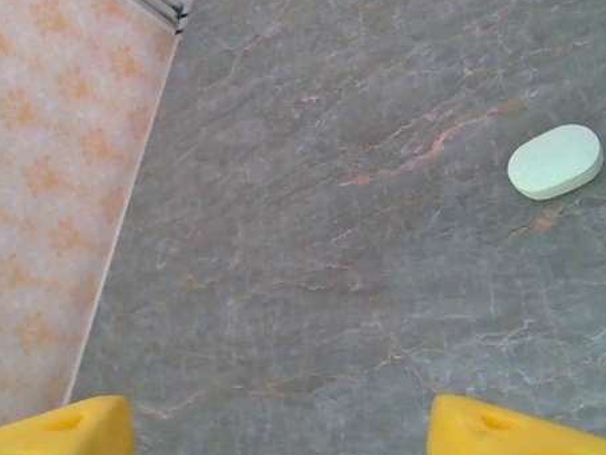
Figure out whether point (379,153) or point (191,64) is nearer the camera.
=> point (379,153)
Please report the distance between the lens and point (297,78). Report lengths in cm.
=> 58.5cm
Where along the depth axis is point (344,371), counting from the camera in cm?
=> 43.8cm
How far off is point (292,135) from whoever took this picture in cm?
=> 56.3cm
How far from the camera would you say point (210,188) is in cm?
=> 62.2cm
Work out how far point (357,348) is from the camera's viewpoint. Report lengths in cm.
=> 43.8cm
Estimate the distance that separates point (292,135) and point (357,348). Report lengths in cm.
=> 24.2cm
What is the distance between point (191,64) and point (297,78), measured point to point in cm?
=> 22.2cm
